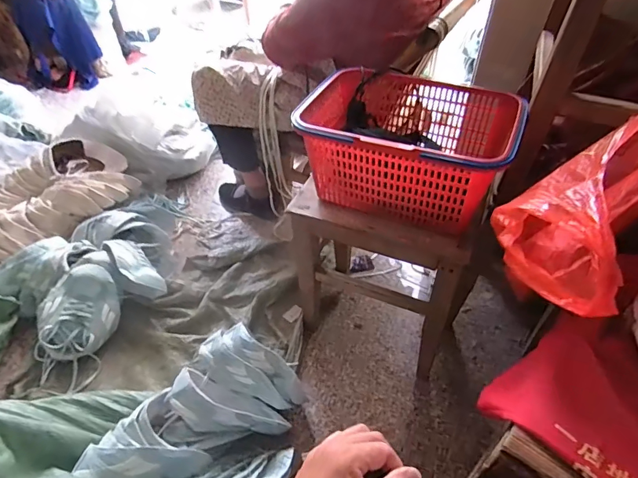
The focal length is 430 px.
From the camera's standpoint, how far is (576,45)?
1.889 feet

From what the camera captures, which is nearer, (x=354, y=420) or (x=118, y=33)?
(x=354, y=420)

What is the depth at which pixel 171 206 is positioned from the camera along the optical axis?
4.612 feet

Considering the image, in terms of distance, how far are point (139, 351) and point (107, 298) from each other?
14.9cm

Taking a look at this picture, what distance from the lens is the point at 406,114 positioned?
83.6 centimetres

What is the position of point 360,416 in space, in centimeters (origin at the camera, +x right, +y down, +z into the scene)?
(8.9, 38.1, 91.4)

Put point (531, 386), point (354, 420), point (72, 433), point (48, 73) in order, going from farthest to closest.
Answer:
point (48, 73), point (354, 420), point (72, 433), point (531, 386)

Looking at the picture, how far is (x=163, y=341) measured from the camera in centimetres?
103.6

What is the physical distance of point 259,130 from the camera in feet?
3.926

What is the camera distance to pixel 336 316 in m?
1.091

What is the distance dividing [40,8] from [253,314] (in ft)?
5.727

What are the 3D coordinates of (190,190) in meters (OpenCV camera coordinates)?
(-0.456, -0.171, 1.507)

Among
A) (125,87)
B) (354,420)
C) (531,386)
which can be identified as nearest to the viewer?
(531,386)

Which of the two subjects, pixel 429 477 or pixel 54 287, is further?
pixel 54 287

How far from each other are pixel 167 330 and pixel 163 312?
0.182 ft

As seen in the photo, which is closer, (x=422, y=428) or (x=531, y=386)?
(x=531, y=386)

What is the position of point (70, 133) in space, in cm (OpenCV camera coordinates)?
(-82.5, -34.9, 141.5)

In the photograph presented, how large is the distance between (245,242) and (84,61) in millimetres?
1495

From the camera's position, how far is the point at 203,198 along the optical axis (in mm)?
1474

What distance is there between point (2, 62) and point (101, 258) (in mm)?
1897

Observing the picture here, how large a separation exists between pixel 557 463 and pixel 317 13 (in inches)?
34.01

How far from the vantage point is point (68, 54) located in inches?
79.55

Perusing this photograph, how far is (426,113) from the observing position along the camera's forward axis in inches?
32.27
